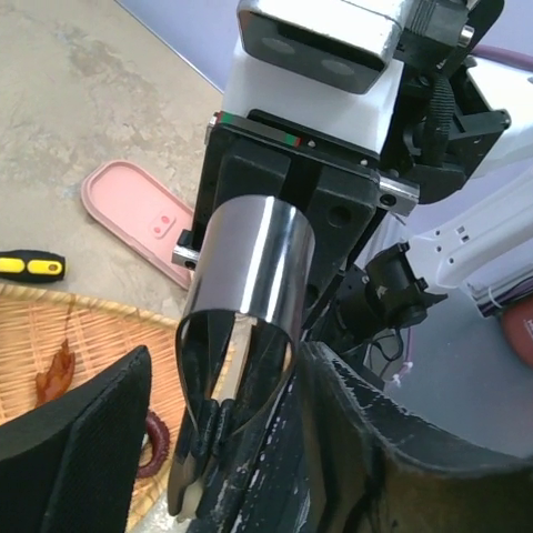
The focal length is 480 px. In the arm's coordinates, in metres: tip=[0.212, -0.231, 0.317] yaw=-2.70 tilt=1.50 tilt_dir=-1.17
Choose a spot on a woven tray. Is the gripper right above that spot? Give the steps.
Woven tray: at (19, 319)
Where the gripper would land: (40, 512)
Gap right in the picture ~ -0.057 m
Gap up in the picture ~ 0.137 m
Picture right, in the arm's axes = (cos(yaw), sin(yaw)) = (cos(-2.70), sin(-2.70)) = (-0.904, -0.427)
Picture up, in the arm's axes = (-sin(yaw), cos(yaw)) = (0.427, -0.904)
Move = gap right * picture right + gap up * picture up = -0.057 * (-0.904, -0.427) + 0.137 * (0.427, -0.904) = (0.110, -0.100) m
New position = tip + move = (0.212, -0.231) + (0.110, -0.100) = (0.322, -0.331) m
Length of the move = sqrt(0.110**2 + (-0.100)**2) = 0.149 m
Lined up (within 0.02 m)? 0.149 >= 0.02, so no
